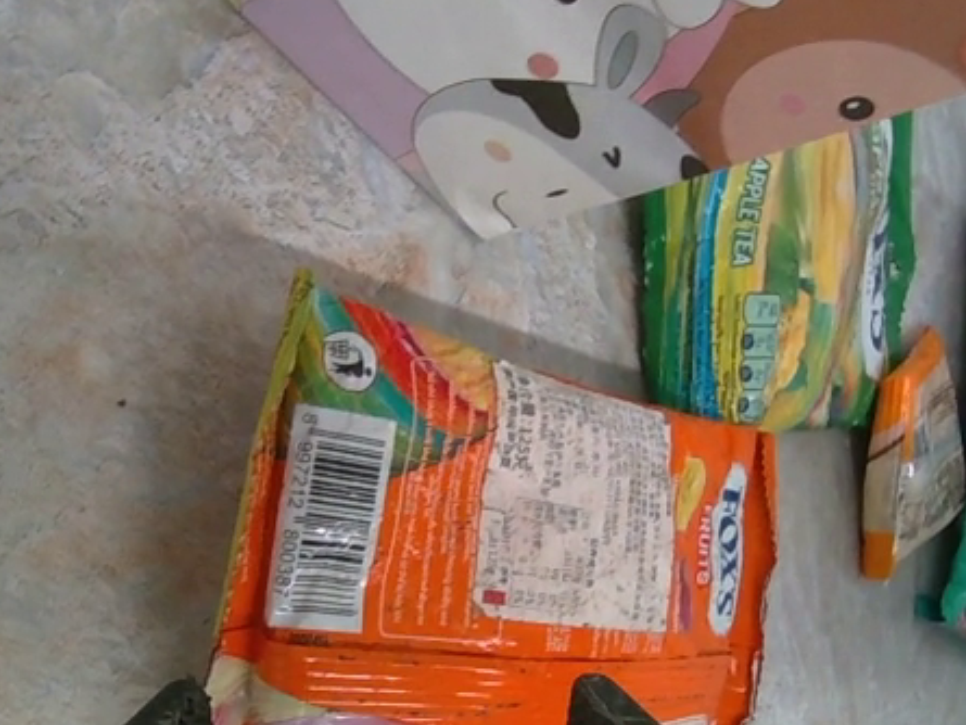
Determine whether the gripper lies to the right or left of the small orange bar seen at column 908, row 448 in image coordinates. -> left
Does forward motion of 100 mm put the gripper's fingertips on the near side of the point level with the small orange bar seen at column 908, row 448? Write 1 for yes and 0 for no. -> 1
